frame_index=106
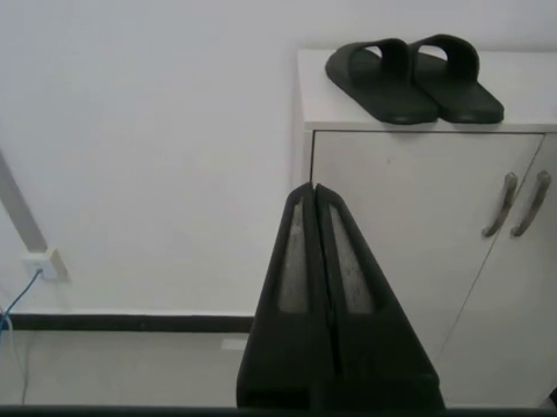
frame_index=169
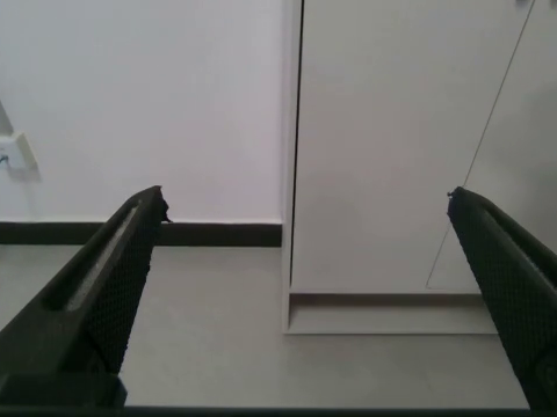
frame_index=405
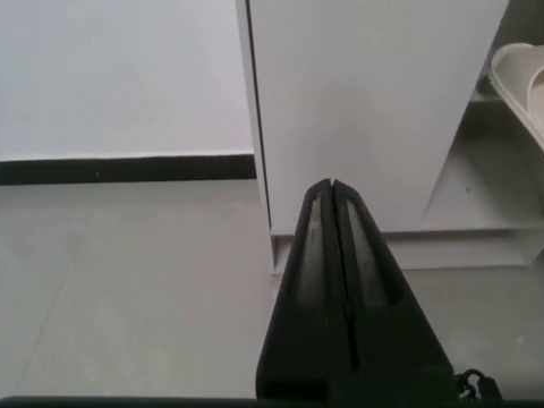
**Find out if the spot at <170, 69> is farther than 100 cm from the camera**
Nope.

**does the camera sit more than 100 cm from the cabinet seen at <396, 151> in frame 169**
Nope.

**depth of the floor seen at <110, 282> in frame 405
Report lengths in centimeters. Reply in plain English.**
Relative to the camera, the floor seen at <110, 282> in frame 405 sits at a depth of 66.0 cm.

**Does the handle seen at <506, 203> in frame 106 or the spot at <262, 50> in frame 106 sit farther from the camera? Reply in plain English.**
When the handle seen at <506, 203> in frame 106 and the spot at <262, 50> in frame 106 are compared by camera distance, the farther is the spot at <262, 50> in frame 106.

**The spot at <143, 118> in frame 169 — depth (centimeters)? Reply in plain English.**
The distance from the camera to the spot at <143, 118> in frame 169 is 69.1 cm.

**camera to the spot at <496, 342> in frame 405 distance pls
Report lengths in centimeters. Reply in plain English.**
The distance from the camera to the spot at <496, 342> in frame 405 is 56.5 cm.

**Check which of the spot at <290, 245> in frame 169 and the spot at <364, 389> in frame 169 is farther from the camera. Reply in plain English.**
Of the spot at <290, 245> in frame 169 and the spot at <364, 389> in frame 169, the one farther from the camera is the spot at <364, 389> in frame 169.

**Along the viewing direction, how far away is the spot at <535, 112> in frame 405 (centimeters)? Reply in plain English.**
From the lens, the spot at <535, 112> in frame 405 is about 34.2 cm away.

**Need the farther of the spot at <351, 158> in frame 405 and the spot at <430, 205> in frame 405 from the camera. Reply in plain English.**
Between the spot at <351, 158> in frame 405 and the spot at <430, 205> in frame 405, the one lying at greater depth is the spot at <430, 205> in frame 405.

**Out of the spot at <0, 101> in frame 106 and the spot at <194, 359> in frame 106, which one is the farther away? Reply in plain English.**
Of the spot at <0, 101> in frame 106 and the spot at <194, 359> in frame 106, the one with the larger depth is the spot at <194, 359> in frame 106.

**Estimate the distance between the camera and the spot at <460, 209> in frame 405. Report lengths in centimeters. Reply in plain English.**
Measured from the camera, the spot at <460, 209> in frame 405 is 55.8 cm away.

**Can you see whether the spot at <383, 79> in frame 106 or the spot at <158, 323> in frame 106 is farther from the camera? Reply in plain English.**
Of the spot at <383, 79> in frame 106 and the spot at <158, 323> in frame 106, the one sitting further away is the spot at <158, 323> in frame 106.

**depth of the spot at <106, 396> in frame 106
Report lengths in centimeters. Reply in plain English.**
The camera is separated from the spot at <106, 396> in frame 106 by 82.8 cm.

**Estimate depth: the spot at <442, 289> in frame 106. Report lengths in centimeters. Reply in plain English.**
Looking through the camera, the spot at <442, 289> in frame 106 is about 49.2 cm away.

